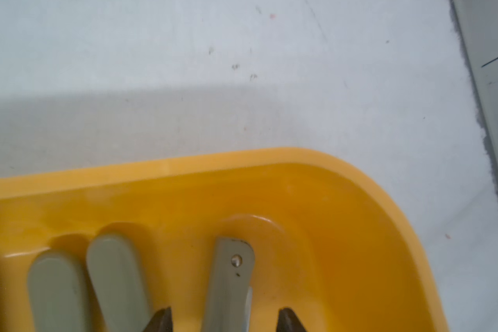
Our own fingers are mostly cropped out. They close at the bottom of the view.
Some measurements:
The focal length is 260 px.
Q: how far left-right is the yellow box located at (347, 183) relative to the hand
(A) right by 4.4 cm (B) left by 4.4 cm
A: (A)
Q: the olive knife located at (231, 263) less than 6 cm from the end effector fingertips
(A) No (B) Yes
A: (B)
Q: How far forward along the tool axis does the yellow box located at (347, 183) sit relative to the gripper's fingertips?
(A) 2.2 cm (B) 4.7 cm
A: (A)
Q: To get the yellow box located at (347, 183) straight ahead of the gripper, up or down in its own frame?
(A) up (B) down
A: (A)
